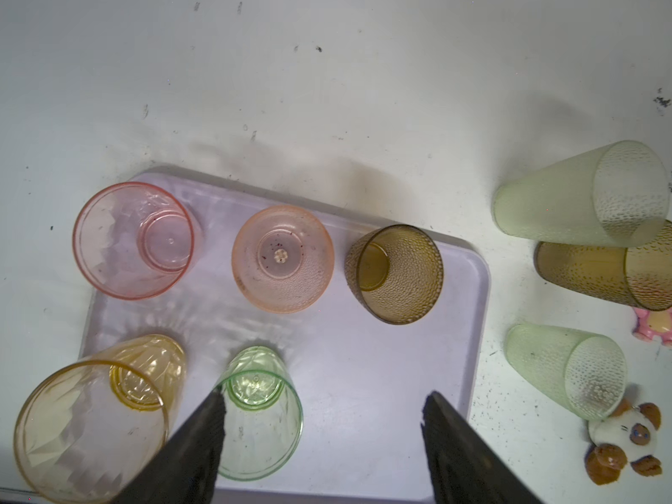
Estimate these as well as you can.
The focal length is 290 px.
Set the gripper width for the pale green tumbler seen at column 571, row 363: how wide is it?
~0.066 m
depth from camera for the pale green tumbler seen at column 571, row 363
~0.256 m
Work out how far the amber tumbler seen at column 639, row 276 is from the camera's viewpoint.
~0.288 m
